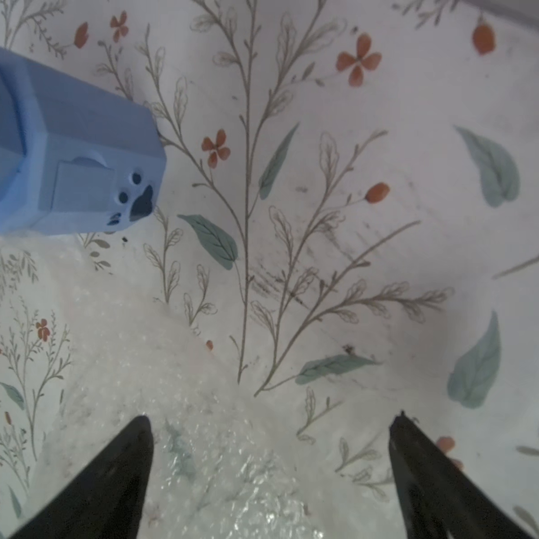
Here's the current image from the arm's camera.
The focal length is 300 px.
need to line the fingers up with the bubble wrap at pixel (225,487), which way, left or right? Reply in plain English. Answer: The side of the gripper that the bubble wrap at pixel (225,487) is on is the left.
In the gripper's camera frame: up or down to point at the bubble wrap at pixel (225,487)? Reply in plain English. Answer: In my own camera frame, to point at the bubble wrap at pixel (225,487) I have to go down.
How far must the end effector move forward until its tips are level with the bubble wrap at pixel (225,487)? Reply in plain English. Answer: The axial distance from the jaws to the bubble wrap at pixel (225,487) is 2.6 cm.
